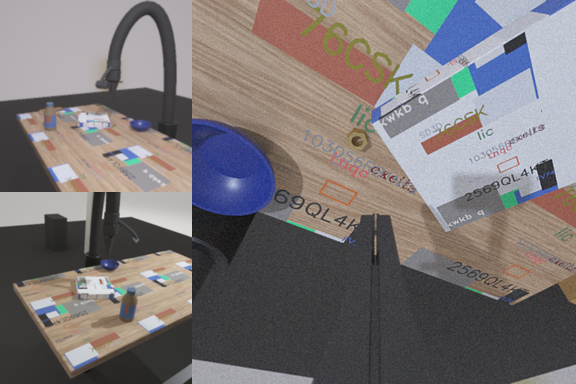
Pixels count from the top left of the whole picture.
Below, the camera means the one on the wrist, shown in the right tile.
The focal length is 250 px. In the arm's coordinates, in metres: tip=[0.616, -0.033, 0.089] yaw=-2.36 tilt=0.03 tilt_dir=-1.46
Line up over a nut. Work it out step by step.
Nut: at (356, 144)
Where the gripper would land: (374, 123)
Offset right in the picture ~ -0.016 m
Offset up in the picture ~ -0.018 m
Picture right, in the arm's axes = (cos(yaw), sin(yaw)) = (cos(-2.36), sin(-2.36)) = (-0.710, -0.704)
Picture up, in the arm's axes = (-sin(yaw), cos(yaw)) = (0.704, -0.710)
Move = offset right * picture right + offset up * picture up = -0.016 * (-0.710, -0.704) + (-0.018) * (0.704, -0.710) = (-0.001, 0.024) m
Goal = tip + move = (0.616, -0.033) + (-0.001, 0.024) = (0.615, -0.009) m
Length of the move = sqrt((-0.001)**2 + 0.024**2) = 0.024 m
Lined up already (within 0.02 m)? 0.024 >= 0.02, so no
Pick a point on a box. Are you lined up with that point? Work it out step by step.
Box: at (504, 117)
Where the gripper would land: (374, 123)
Offset right in the picture ~ 0.095 m
Offset up in the picture ~ 0.015 m
Picture right, in the arm's axes = (cos(yaw), sin(yaw)) = (cos(-2.36), sin(-2.36)) = (-0.710, -0.704)
Picture up, in the arm's axes = (-sin(yaw), cos(yaw)) = (0.704, -0.710)
Move = offset right * picture right + offset up * picture up = 0.095 * (-0.710, -0.704) + 0.015 * (0.704, -0.710) = (-0.057, -0.078) m
Goal = tip + move = (0.616, -0.033) + (-0.057, -0.078) = (0.559, -0.111) m
Length of the move = sqrt((-0.057)**2 + (-0.078)**2) = 0.097 m
Lined up (within 0.02 m)? 0.097 >= 0.02, so no
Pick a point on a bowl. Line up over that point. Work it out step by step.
Bowl: at (213, 165)
Where the gripper would land: (374, 123)
Offset right in the picture ~ -0.150 m
Offset up in the picture ~ -0.039 m
Picture right, in the arm's axes = (cos(yaw), sin(yaw)) = (cos(-2.36), sin(-2.36)) = (-0.710, -0.704)
Picture up, in the arm's axes = (-sin(yaw), cos(yaw)) = (0.704, -0.710)
Move = offset right * picture right + offset up * picture up = -0.150 * (-0.710, -0.704) + (-0.039) * (0.704, -0.710) = (0.079, 0.133) m
Goal = tip + move = (0.616, -0.033) + (0.079, 0.133) = (0.695, 0.100) m
Length of the move = sqrt(0.079**2 + 0.133**2) = 0.155 m
Lined up already (within 0.02 m)? 0.155 >= 0.02, so no
